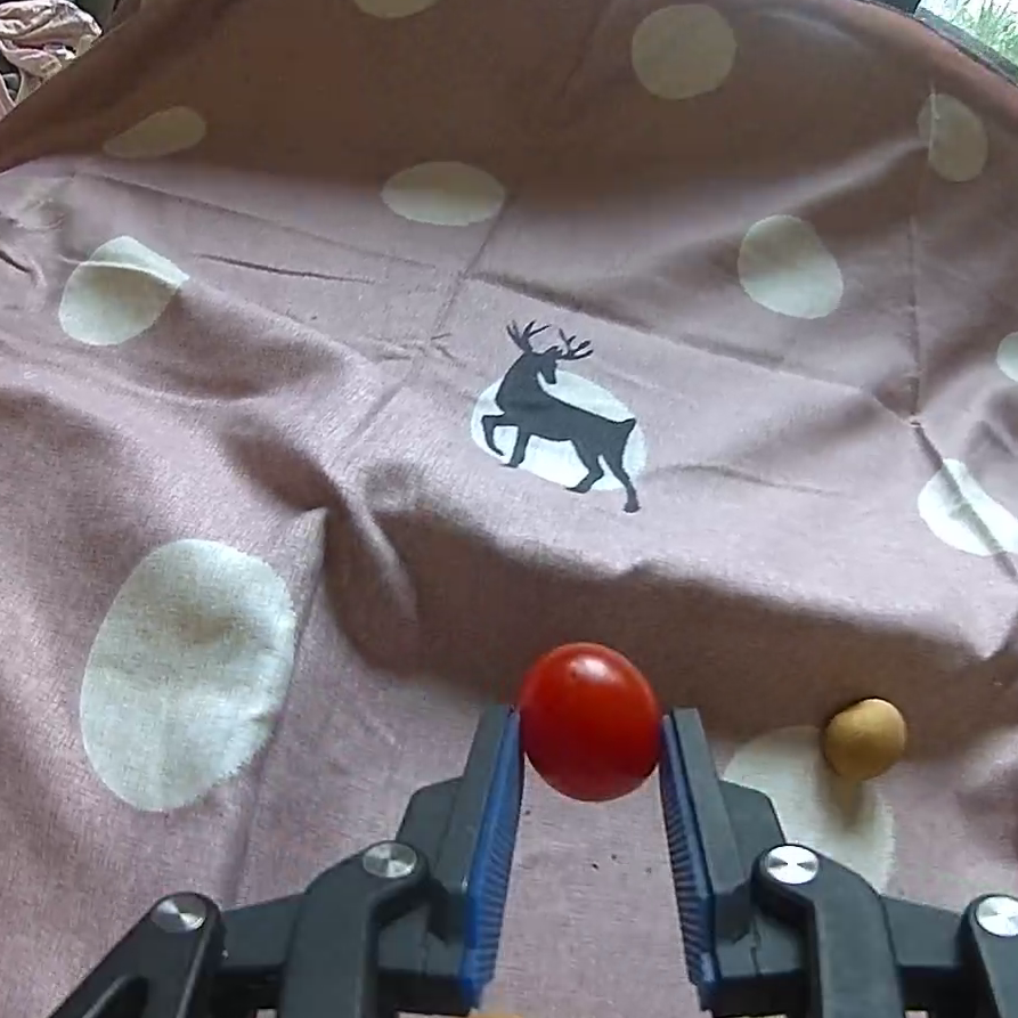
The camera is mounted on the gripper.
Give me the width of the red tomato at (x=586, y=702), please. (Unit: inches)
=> 0.9
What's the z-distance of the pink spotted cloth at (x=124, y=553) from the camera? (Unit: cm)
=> 15.9
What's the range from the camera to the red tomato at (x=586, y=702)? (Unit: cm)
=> 11.4
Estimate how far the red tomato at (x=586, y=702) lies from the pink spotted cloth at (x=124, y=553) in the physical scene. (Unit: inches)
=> 5.4
